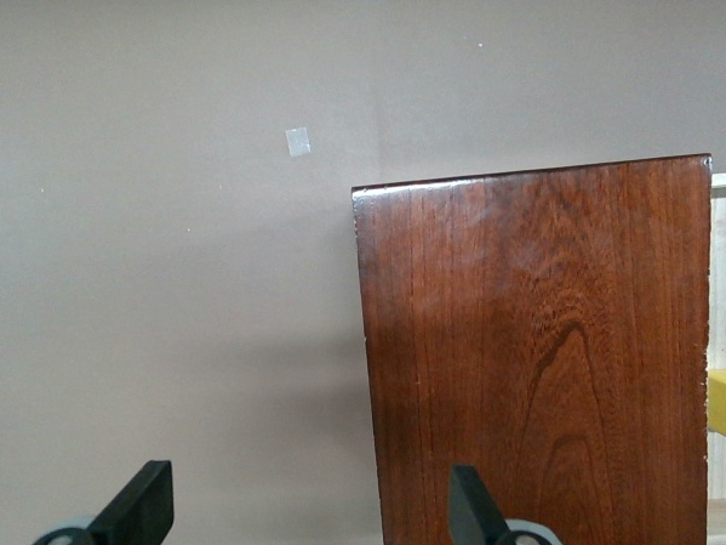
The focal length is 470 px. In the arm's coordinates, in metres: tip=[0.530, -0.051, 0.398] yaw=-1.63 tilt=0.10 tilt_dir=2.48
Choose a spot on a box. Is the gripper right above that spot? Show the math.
Box: pixel (544, 365)
Where the gripper would land: (351, 292)
Offset right in the picture: about 0.153 m
Offset up in the picture: about -0.026 m
Picture right, in the arm's axes = (cos(yaw), sin(yaw)) = (cos(-1.63), sin(-1.63)) = (-0.059, -0.998)
Picture up, in the arm's axes = (-sin(yaw), cos(yaw)) = (0.998, -0.059)
Move = offset right * picture right + offset up * picture up = 0.153 * (-0.059, -0.998) + (-0.026) * (0.998, -0.059) = (-0.035, -0.151) m
Goal = tip + move = (0.530, -0.051) + (-0.035, -0.151) = (0.495, -0.202) m
Length of the move = sqrt((-0.035)^2 + (-0.151)^2) = 0.155 m
Lined up (within 0.02 m)? 0.155 >= 0.02, so no
